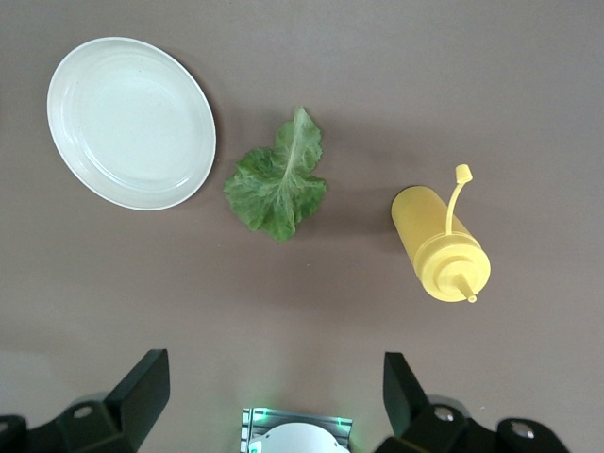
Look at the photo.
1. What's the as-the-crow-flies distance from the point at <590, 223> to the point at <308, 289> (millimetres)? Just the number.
386
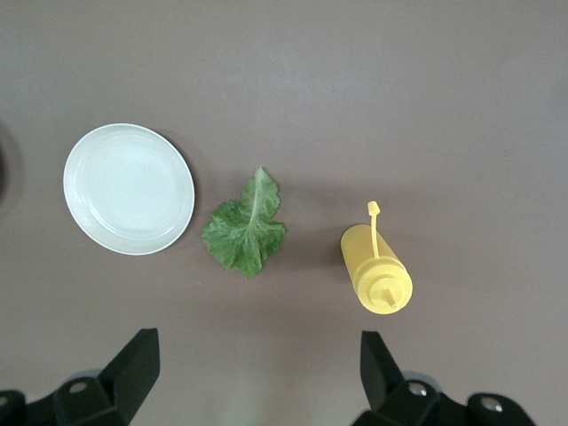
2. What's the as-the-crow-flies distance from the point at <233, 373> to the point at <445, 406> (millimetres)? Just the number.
572
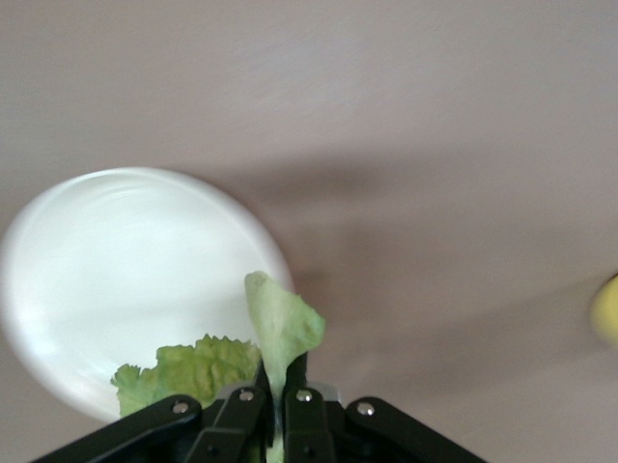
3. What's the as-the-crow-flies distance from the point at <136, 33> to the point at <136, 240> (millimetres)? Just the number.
136
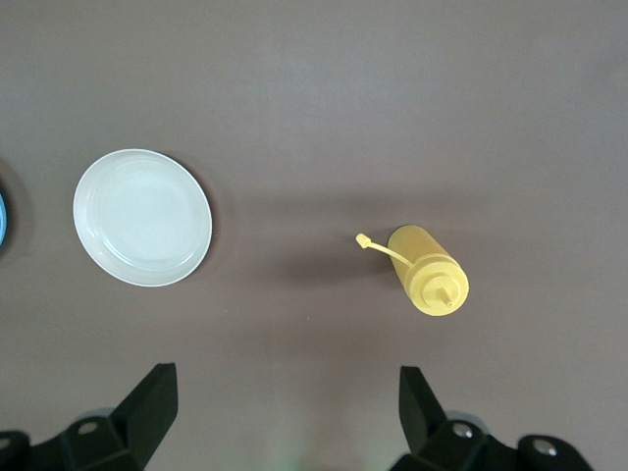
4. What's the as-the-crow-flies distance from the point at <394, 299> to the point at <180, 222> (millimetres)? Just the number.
338
